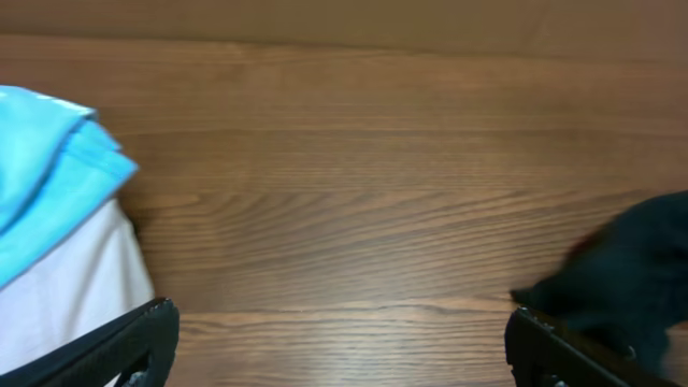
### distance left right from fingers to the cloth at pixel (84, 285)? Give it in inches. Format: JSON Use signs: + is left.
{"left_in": 6.8}

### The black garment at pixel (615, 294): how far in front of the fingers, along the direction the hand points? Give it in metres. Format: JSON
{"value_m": 0.189}

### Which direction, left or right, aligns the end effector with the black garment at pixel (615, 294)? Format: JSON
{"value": "right"}

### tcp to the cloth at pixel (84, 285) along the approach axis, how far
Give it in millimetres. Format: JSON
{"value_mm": 108}

